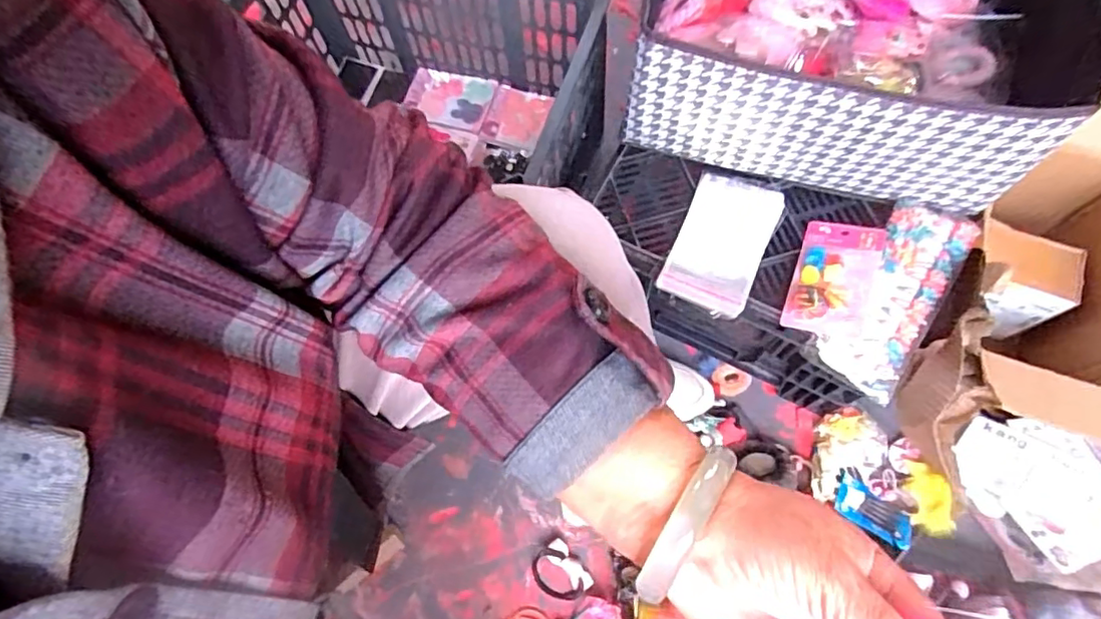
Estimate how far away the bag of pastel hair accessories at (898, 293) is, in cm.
62.3
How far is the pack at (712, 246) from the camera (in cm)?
65.8
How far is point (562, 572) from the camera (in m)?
0.698
